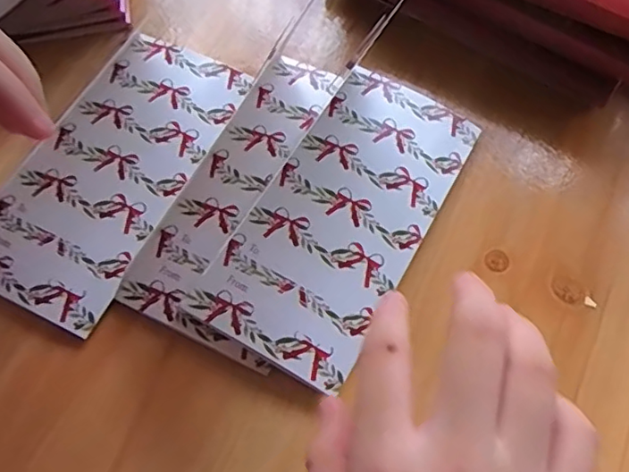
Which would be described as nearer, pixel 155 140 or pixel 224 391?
pixel 224 391

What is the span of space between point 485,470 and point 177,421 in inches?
6.22

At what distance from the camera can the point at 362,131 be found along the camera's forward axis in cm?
31.7

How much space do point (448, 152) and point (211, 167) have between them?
0.130 meters

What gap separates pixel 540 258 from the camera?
29.8cm

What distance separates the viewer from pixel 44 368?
0.273 metres

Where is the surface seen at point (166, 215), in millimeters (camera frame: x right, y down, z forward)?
(-77, -10, 301)

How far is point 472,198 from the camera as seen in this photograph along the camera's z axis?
1.013 feet

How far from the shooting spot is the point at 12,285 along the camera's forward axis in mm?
283

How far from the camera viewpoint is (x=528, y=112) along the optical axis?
346 millimetres

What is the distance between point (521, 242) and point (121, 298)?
207mm

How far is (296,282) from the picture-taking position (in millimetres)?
278

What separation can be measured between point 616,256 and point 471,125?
0.347 feet

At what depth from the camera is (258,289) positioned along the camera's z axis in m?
0.277

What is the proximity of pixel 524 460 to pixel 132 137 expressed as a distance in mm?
256

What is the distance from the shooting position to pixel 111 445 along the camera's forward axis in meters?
0.260

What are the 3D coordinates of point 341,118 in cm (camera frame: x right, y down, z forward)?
(1.5, -6.6, 31.9)

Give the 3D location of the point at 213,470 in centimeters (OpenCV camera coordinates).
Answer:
(-4.5, 10.4, 25.6)

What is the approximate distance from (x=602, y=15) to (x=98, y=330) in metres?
0.305

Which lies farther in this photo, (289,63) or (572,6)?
(289,63)

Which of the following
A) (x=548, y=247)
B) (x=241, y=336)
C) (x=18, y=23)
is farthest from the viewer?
(x=18, y=23)

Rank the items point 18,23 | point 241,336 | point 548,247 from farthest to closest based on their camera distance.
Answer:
1. point 18,23
2. point 548,247
3. point 241,336

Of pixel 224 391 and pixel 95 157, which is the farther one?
pixel 95 157
